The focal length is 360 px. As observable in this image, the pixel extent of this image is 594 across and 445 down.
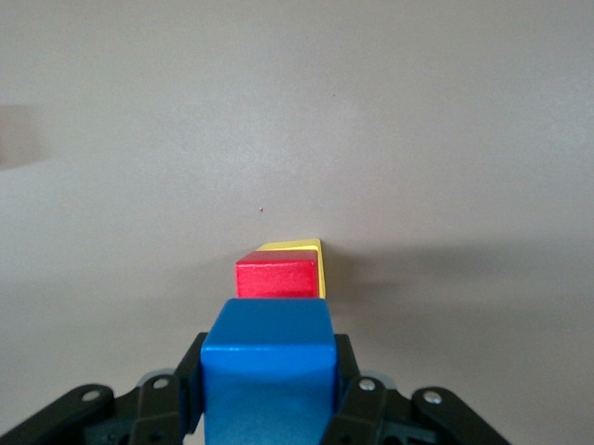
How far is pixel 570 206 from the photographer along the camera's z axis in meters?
0.295

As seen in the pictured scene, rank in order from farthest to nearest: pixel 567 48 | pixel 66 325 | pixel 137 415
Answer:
1. pixel 66 325
2. pixel 567 48
3. pixel 137 415

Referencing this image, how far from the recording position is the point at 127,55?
1.044ft

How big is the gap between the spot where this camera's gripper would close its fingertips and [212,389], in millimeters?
39

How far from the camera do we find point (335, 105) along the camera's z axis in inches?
12.01

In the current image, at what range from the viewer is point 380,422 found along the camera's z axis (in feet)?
0.314

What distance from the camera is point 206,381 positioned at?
0.432ft

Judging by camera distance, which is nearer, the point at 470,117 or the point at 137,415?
the point at 137,415

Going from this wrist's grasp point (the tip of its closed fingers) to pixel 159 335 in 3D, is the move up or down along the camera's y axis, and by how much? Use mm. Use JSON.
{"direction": "down", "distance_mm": 45}

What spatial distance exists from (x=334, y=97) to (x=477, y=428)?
0.873 feet

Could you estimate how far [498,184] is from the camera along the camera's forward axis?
0.979ft

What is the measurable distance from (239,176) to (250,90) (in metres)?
0.075

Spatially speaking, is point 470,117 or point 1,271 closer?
point 470,117

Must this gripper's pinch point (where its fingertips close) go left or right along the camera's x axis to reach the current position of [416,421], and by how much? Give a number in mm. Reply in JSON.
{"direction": "right", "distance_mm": 45}

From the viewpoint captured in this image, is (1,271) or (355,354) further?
(1,271)

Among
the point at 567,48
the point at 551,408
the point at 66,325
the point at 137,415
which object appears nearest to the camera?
the point at 137,415

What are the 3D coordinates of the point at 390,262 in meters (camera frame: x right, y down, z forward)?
(0.079, 0.034, 0.311)

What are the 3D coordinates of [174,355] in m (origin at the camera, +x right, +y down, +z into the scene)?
(-0.118, 0.124, 0.335)

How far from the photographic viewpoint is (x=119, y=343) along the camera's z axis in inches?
13.36

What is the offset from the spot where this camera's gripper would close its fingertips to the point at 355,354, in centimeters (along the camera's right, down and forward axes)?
(6.1, 5.7, 15.6)

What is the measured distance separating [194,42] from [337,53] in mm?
125

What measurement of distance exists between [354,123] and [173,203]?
0.175 metres

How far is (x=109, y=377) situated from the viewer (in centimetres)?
34.3

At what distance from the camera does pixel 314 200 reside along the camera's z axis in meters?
0.313

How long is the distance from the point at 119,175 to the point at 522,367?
39.6 cm

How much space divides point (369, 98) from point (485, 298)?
0.198 m

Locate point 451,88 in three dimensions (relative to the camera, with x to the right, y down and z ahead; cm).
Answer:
(12.6, -11.3, 29.6)
